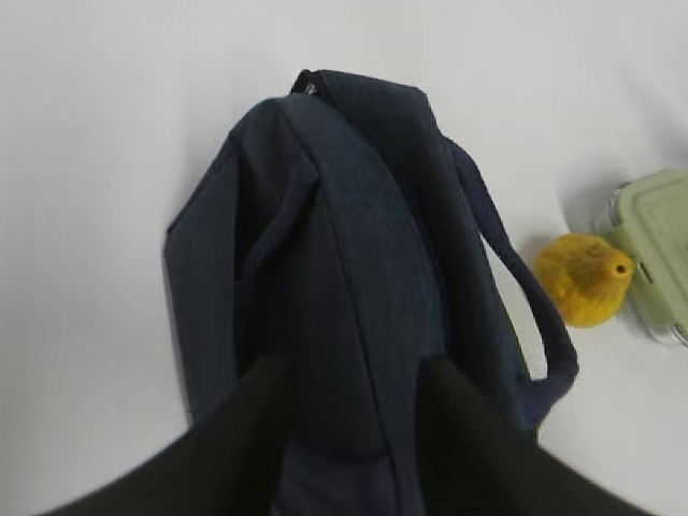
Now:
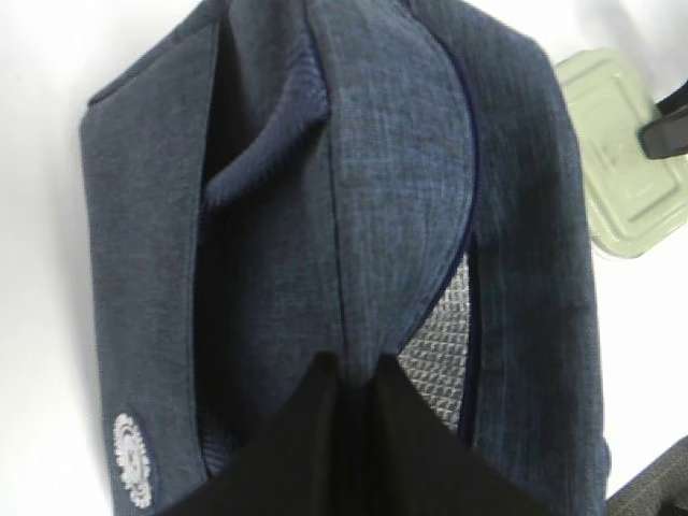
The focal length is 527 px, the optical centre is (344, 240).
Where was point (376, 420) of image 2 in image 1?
on the gripper
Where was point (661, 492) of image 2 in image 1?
out of view
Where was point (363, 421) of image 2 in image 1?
on the gripper
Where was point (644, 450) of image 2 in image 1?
out of view
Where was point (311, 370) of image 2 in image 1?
on the gripper
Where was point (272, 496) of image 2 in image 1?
on the gripper
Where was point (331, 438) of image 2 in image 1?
on the gripper
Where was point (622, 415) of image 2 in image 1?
out of view
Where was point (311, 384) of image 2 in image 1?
on the gripper
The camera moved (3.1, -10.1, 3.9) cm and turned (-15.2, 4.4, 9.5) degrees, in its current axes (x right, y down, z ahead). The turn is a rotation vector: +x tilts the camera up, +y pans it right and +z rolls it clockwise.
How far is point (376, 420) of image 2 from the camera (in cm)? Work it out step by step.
In image 1: it moves with the camera, so can't triangulate
Depth ~ 9.1 cm
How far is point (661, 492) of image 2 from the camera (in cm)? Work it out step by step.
In image 1: out of view, so can't triangulate
Depth ~ 107.6 cm
